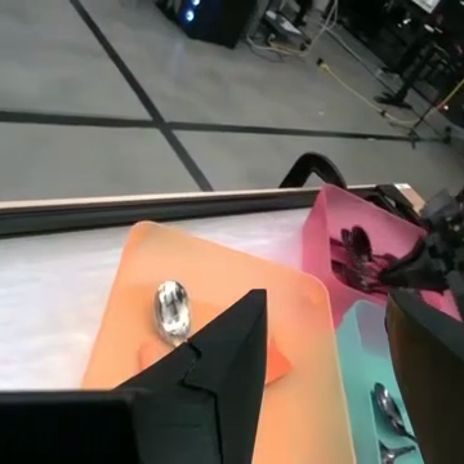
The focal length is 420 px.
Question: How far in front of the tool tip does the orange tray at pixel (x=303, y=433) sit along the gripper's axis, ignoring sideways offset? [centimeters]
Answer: Approx. 17.0 cm

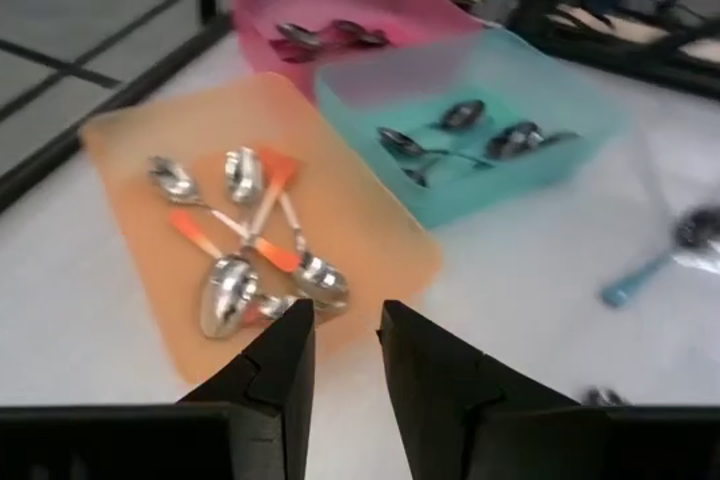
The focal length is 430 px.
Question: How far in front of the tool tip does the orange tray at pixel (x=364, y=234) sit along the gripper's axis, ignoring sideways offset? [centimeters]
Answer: Approx. 25.4 cm

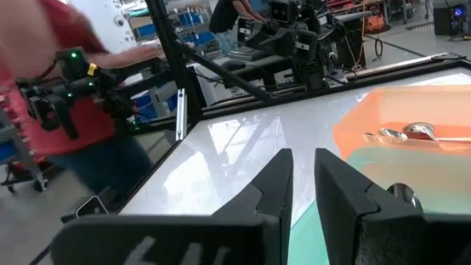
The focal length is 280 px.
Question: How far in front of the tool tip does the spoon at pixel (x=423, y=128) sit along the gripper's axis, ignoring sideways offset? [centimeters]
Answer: Approx. 29.9 cm

